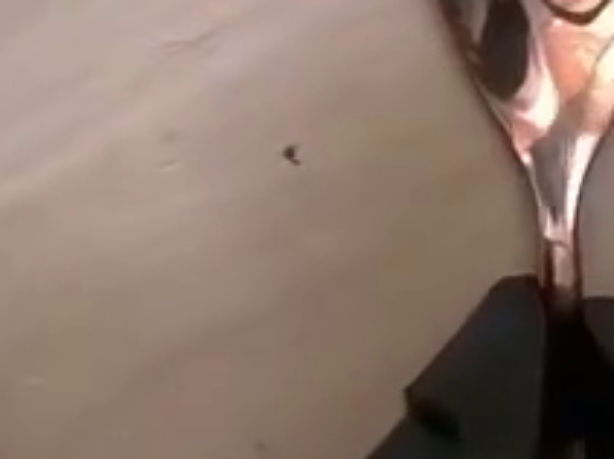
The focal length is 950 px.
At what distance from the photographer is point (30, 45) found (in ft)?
0.328

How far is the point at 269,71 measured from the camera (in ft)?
0.322

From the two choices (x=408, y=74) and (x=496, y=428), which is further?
(x=408, y=74)

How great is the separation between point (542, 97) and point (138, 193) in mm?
42

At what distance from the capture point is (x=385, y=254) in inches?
3.89

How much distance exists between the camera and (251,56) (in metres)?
0.098

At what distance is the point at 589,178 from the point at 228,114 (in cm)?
3.8

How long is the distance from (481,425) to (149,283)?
0.042 meters

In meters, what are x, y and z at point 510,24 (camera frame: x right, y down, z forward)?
(0.021, -0.021, 0.092)

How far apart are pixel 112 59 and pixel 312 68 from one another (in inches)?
0.80

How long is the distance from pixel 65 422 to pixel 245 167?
3.2 centimetres

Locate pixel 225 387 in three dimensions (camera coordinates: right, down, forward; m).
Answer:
(-0.008, 0.016, 0.102)

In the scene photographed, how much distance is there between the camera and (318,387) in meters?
0.101

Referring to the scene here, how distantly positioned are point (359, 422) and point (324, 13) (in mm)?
43

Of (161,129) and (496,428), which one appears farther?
(161,129)

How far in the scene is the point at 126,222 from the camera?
101 mm

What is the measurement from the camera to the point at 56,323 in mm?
103

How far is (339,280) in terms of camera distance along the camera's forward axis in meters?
0.099

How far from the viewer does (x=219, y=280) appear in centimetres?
10.1

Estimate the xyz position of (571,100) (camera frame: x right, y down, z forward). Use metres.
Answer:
(0.027, -0.013, 0.092)
